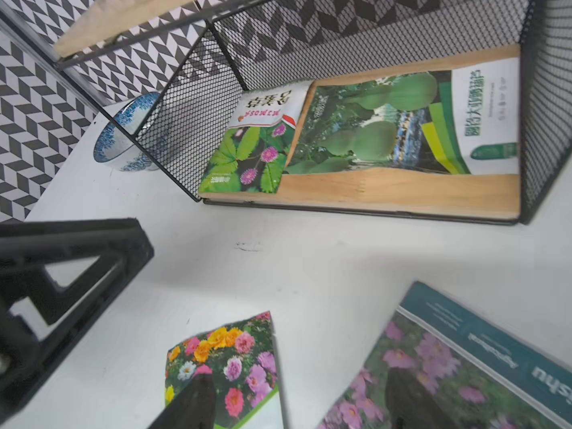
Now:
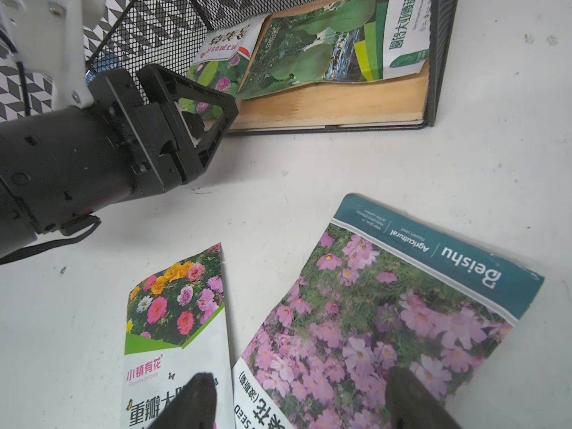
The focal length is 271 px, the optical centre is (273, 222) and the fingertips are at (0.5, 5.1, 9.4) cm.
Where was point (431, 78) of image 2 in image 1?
[529, 174]
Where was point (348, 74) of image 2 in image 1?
[420, 158]
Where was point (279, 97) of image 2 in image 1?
[338, 174]
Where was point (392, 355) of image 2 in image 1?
out of view
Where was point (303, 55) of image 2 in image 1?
[362, 131]
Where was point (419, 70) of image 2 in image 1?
[513, 166]
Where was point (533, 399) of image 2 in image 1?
out of view
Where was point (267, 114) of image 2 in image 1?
[327, 192]
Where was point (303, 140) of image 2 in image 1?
[365, 218]
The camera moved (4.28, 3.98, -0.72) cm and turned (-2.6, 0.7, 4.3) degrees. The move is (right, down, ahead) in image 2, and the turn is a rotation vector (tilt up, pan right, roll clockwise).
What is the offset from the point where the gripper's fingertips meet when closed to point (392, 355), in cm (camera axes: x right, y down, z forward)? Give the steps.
Same point in image 1: out of view, so can't triangulate
Depth by eye ≈ 13.8 cm
Right of the camera ≈ 6.0 cm
Down from the camera ≈ 6.4 cm
Offset = (right, down, depth) - fingertips = (6.0, 6.4, 13.8) - (0.5, 5.1, 9.4) = (5.5, 1.3, 4.4) cm
Between the fingers? no
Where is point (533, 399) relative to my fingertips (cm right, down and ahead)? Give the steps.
Same point in image 1: out of view, so can't triangulate
Depth by eye ≈ 11.3 cm
Right of the camera ≈ 10.9 cm
Down from the camera ≈ 6.9 cm
Offset = (right, down, depth) - fingertips = (10.9, 6.9, 11.3) - (0.5, 5.1, 9.4) = (10.4, 1.8, 1.9) cm
Between the fingers? no
